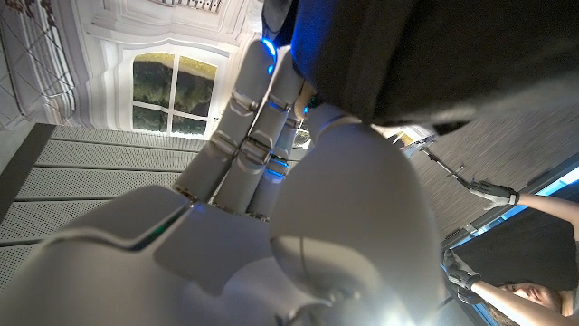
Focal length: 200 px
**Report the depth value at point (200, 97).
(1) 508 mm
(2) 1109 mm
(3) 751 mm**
(1)

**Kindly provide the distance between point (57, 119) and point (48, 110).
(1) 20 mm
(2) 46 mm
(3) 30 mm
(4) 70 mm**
(2)

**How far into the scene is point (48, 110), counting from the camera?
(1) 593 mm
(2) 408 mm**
(2)

